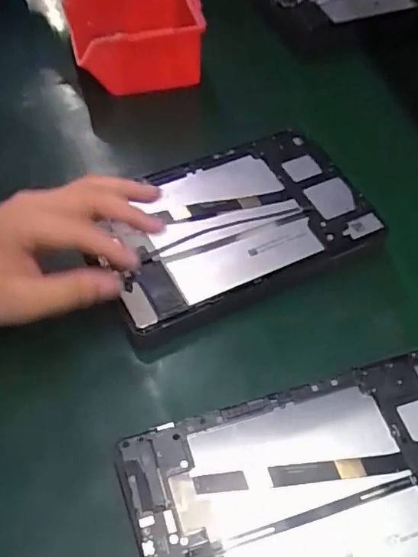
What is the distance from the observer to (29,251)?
34.8 cm

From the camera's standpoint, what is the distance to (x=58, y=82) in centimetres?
60.5

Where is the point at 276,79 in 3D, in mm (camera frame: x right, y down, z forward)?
(89, -248, 705)

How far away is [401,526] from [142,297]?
0.248 meters

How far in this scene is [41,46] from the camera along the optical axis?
0.629m

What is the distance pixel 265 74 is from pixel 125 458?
553mm

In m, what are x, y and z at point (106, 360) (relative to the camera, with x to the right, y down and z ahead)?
(-0.083, 0.068, 0.413)

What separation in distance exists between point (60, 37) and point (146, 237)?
0.328 m

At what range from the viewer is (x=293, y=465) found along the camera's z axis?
324 millimetres

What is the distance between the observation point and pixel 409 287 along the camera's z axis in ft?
1.693

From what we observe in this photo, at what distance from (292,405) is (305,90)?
1.625 feet

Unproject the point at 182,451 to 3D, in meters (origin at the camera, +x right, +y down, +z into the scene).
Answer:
(-0.018, 0.116, 0.330)

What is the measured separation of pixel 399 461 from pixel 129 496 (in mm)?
182

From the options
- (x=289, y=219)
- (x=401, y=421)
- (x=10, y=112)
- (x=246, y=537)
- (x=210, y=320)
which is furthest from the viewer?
(x=10, y=112)

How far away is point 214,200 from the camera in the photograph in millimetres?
472

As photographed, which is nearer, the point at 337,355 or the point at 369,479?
the point at 369,479

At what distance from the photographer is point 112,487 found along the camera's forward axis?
0.340 m

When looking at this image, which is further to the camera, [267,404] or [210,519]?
[267,404]

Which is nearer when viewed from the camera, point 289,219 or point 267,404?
point 267,404

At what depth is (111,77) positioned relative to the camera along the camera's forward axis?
608mm

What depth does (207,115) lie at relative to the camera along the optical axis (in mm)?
613

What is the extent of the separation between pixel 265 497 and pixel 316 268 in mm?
204

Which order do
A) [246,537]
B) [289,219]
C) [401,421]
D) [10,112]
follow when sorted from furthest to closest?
1. [10,112]
2. [289,219]
3. [401,421]
4. [246,537]
